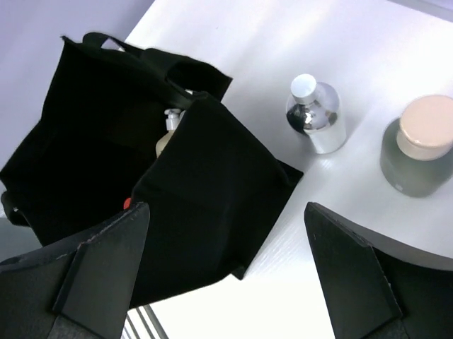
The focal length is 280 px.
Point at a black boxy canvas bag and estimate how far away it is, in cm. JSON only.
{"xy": [213, 177], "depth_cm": 27.1}
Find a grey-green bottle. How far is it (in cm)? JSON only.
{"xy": [414, 170], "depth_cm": 29.0}
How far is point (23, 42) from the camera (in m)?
0.66
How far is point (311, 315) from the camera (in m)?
0.41
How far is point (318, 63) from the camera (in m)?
0.50
